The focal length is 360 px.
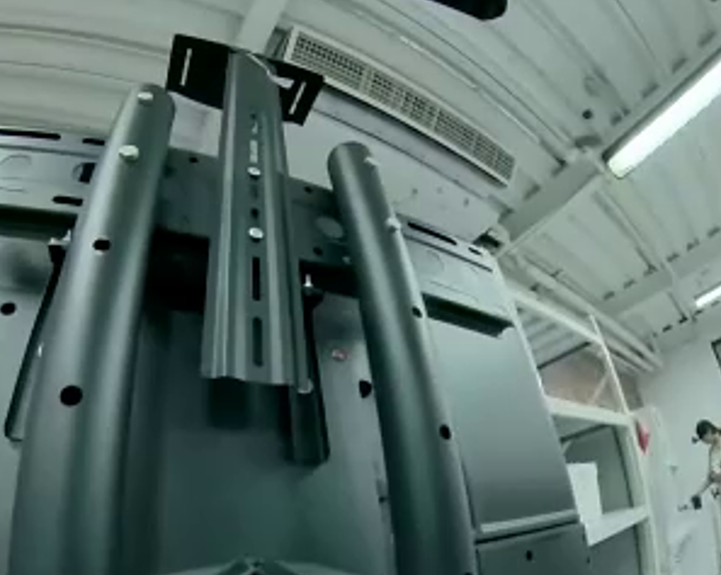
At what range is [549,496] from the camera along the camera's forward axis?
44.9 cm

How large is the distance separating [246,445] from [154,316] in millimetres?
129

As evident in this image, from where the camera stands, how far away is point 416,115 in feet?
5.33

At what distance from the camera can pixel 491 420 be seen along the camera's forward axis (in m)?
0.47

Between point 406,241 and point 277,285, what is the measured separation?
7.76 inches

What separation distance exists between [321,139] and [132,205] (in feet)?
4.99

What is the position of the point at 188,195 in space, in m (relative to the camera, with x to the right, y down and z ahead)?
(-0.142, -0.086, 0.295)

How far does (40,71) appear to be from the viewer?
1.21 meters

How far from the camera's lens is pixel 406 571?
18.1 cm

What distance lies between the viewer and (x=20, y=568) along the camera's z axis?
0.236 feet

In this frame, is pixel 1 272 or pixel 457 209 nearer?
pixel 1 272

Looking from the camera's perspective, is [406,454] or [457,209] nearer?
[406,454]

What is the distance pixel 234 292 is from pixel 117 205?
0.10 meters

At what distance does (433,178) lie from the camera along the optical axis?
6.145 ft

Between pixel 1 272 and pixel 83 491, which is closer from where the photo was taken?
pixel 83 491

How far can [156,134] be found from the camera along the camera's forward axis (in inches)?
10.35

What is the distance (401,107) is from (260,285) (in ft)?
5.03

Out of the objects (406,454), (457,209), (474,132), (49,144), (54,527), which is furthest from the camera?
(457,209)

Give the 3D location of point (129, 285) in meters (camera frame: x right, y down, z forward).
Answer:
(-0.118, -0.006, 0.167)

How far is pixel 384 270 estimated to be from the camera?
0.987 ft

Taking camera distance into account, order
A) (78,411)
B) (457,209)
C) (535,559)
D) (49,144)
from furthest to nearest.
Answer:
(457,209), (535,559), (49,144), (78,411)

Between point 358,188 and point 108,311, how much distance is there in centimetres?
26.4

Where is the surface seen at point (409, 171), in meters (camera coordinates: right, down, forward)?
(0.238, -0.549, 1.814)
